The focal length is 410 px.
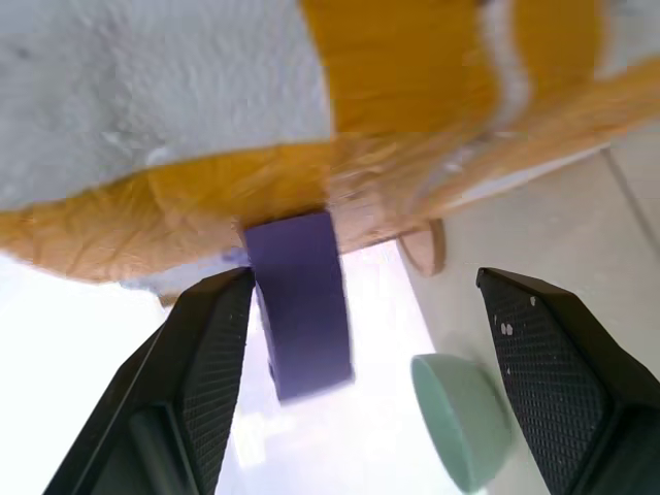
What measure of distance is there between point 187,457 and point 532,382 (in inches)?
2.52

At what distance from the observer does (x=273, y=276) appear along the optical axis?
0.098 m

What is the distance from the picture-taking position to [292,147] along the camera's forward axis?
0.220 ft

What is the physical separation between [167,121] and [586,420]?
0.263 feet

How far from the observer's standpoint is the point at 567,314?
0.240 feet

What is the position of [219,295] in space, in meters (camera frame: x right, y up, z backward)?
(-0.021, -0.009, -0.077)

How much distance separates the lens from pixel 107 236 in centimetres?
7.8

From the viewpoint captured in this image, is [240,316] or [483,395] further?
[483,395]

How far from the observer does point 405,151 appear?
0.078 m

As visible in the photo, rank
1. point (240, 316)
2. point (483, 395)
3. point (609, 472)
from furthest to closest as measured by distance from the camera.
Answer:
1. point (483, 395)
2. point (240, 316)
3. point (609, 472)

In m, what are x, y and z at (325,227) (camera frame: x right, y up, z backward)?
(-0.001, 0.005, -0.100)

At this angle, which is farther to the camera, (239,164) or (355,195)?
(355,195)

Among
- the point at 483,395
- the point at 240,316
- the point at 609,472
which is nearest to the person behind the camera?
the point at 609,472

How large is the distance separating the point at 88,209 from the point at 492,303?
0.289 feet

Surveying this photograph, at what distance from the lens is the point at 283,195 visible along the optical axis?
8.5cm

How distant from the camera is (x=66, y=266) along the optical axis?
0.086 metres

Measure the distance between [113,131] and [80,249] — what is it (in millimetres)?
31

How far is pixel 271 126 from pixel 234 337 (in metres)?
0.044

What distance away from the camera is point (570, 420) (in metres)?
0.067

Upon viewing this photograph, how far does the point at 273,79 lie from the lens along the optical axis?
0.061 m

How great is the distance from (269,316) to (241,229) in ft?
0.073

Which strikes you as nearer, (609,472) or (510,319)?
(609,472)

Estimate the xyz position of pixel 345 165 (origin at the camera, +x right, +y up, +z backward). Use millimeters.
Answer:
(3, 16, -78)
